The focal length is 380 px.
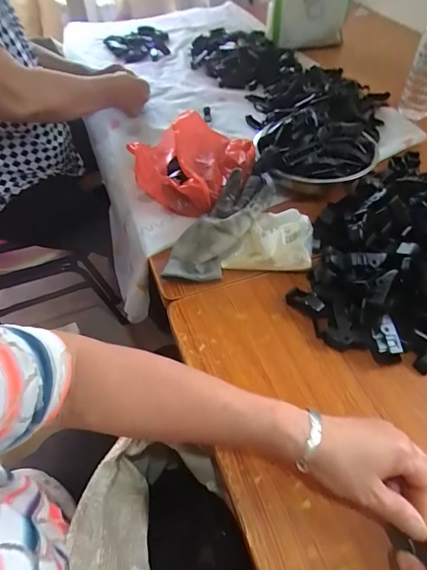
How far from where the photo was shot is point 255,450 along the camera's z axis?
1.285 feet

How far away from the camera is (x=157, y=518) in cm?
50.5

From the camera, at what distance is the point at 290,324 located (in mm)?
492

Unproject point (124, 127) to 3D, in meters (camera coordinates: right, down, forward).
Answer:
(-0.191, -0.338, 0.807)

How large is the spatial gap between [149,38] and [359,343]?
3.377 feet

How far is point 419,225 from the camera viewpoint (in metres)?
0.47

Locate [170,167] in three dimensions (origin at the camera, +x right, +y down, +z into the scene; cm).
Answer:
(-7.3, -19.9, 64.0)

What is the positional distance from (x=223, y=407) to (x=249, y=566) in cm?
26.7

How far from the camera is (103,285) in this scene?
1.03 m

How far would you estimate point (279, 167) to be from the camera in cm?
60.6

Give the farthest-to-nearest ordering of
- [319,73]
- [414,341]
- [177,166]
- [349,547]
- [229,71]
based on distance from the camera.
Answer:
[229,71], [319,73], [177,166], [414,341], [349,547]

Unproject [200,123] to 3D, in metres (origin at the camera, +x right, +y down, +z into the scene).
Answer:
(-0.024, -0.290, 0.676)

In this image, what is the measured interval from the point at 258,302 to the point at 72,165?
63.3cm

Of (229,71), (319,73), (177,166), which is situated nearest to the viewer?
(177,166)

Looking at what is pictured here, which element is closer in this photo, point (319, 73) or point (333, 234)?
point (333, 234)

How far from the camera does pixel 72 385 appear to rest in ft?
1.04

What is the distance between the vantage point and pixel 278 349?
1.542 feet

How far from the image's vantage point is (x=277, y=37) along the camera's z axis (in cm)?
101.8

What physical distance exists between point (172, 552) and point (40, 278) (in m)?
0.72

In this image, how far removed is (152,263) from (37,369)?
0.30 metres

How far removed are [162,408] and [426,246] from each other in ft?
1.19

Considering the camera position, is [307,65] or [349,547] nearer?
[349,547]

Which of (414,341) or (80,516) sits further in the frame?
(414,341)
